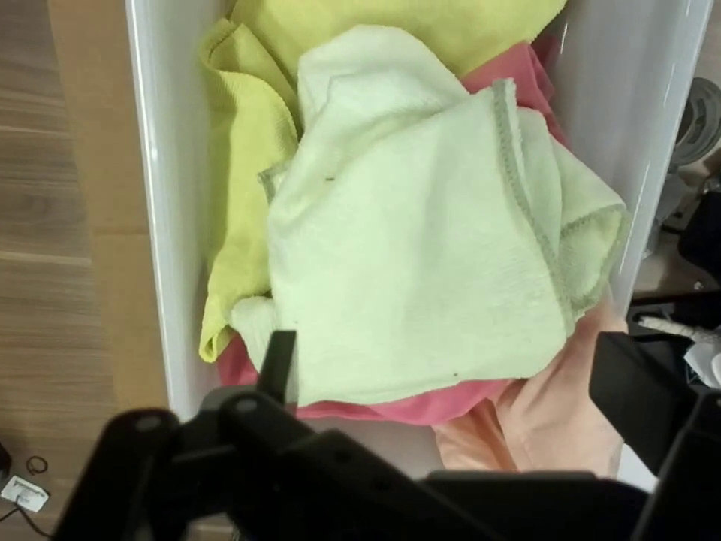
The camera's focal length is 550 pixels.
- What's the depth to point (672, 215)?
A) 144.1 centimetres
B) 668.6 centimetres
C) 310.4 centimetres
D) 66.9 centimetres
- D) 66.9 centimetres
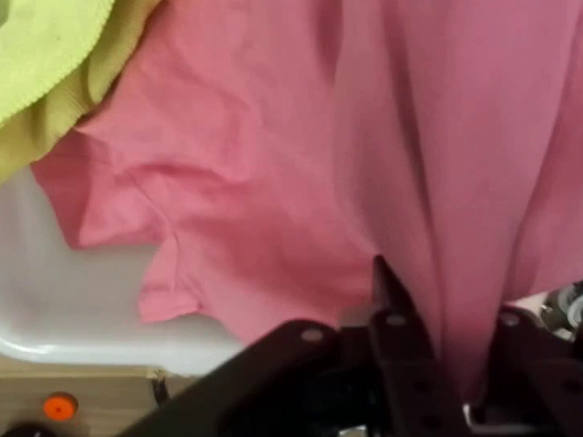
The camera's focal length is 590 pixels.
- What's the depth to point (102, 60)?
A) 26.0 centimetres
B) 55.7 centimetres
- A) 26.0 centimetres
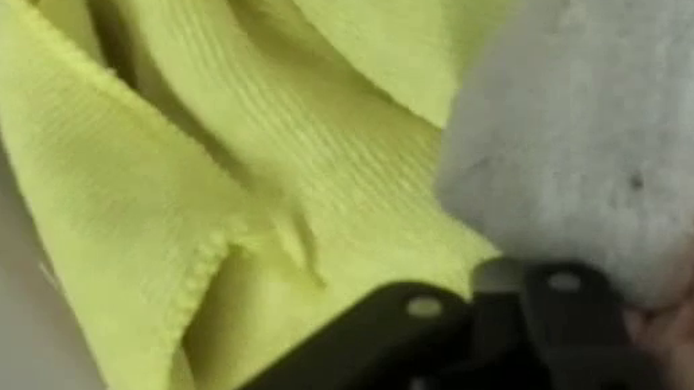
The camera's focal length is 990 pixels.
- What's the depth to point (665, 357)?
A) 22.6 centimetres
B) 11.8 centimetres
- B) 11.8 centimetres
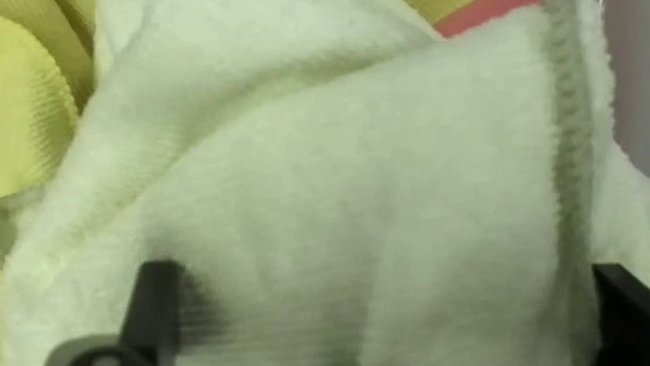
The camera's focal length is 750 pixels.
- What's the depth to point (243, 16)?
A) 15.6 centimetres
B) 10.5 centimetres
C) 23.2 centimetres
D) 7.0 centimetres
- A) 15.6 centimetres
